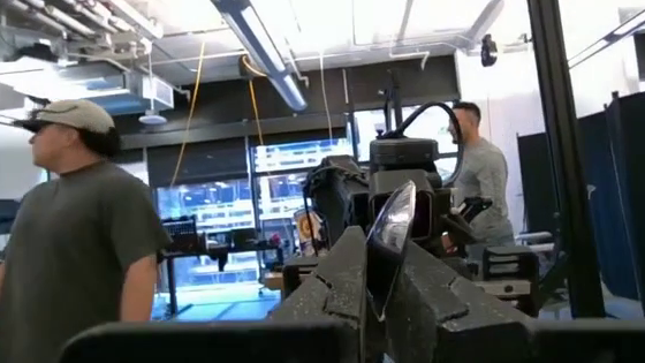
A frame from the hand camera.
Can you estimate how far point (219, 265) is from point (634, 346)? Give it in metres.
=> That's roughly 4.57m.
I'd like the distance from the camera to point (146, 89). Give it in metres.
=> The camera is 4.12m from point (146, 89).
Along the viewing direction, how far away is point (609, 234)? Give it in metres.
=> That's 2.74m.
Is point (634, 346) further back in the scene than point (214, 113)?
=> No
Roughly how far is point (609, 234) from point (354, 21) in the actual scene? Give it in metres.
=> Just about 2.90m.
